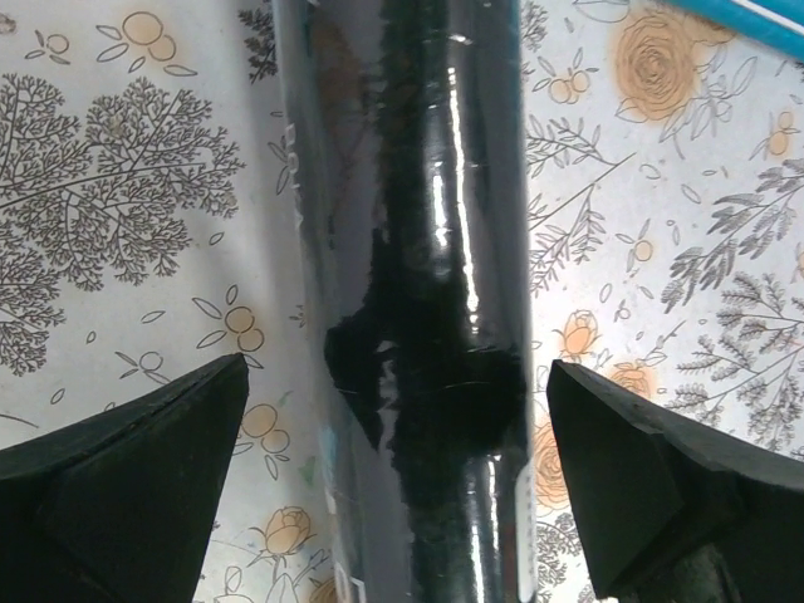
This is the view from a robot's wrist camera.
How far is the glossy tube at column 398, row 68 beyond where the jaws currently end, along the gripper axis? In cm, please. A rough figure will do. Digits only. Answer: 3
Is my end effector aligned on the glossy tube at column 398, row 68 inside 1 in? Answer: no
